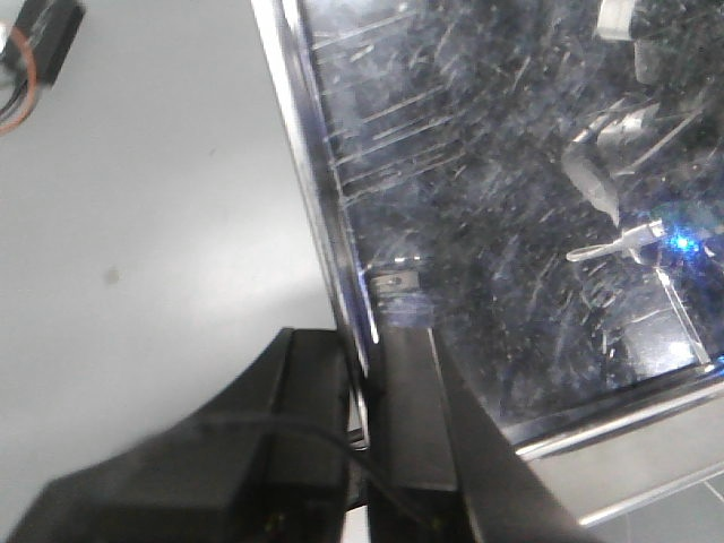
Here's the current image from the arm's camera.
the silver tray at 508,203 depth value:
7 inches.
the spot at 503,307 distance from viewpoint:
7 inches.
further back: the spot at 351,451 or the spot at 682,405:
The spot at 682,405.
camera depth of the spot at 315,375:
4 inches.
